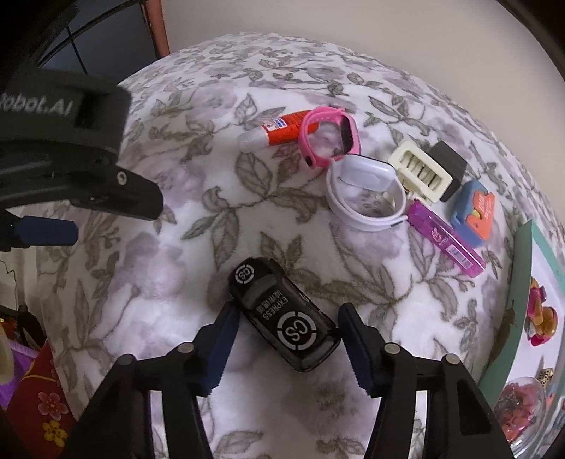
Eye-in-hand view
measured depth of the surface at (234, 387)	10.8 cm
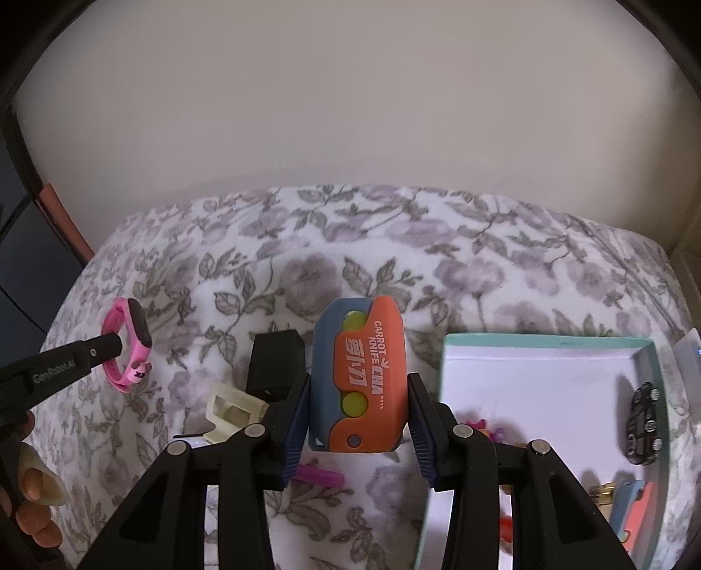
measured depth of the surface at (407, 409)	10.4 cm
